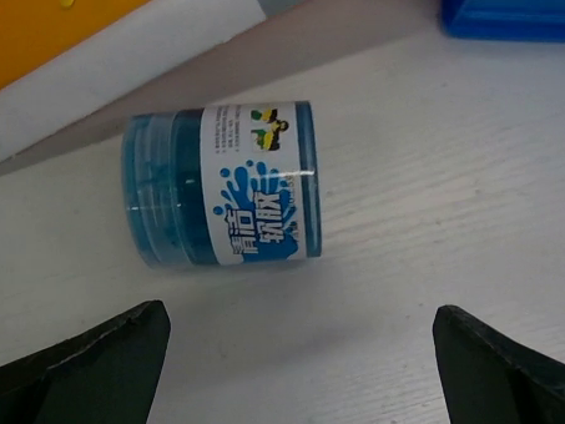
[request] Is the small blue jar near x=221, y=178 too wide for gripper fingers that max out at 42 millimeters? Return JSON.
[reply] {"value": true}
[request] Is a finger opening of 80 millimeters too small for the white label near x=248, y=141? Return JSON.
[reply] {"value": false}
